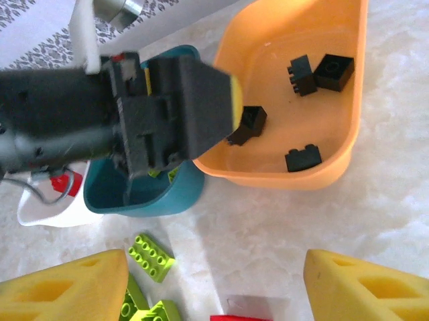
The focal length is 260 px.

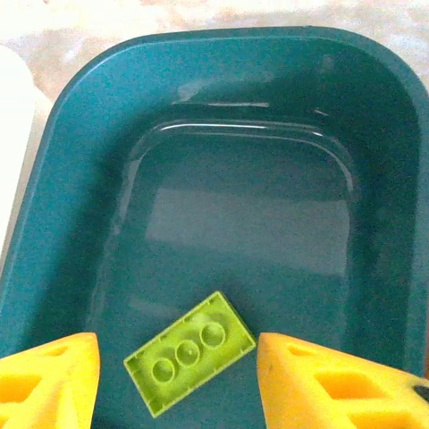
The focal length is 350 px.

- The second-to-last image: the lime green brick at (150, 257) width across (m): 0.035
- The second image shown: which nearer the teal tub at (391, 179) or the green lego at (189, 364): teal tub
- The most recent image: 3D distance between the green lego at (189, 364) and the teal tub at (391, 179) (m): 0.124
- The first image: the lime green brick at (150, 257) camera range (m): 0.310
